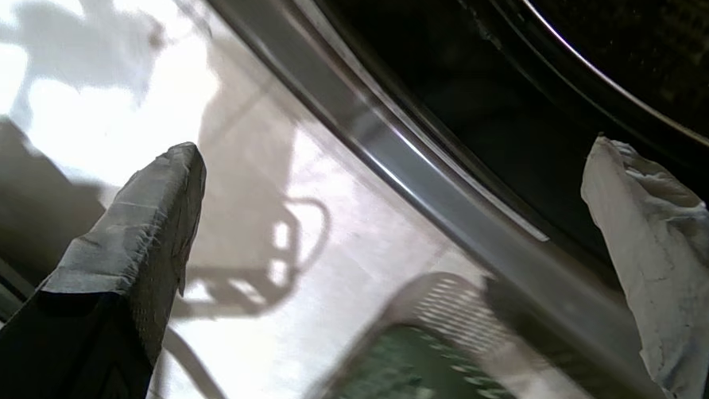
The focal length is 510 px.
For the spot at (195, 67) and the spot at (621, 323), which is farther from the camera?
the spot at (195, 67)

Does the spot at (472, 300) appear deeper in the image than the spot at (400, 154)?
yes

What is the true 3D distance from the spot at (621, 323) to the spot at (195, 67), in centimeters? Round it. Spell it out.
fifty-one centimetres

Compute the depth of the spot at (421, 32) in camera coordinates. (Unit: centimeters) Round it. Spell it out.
twenty-eight centimetres

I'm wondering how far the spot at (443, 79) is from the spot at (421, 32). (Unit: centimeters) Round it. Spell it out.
three centimetres

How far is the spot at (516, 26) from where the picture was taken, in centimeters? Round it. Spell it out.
thirty-one centimetres

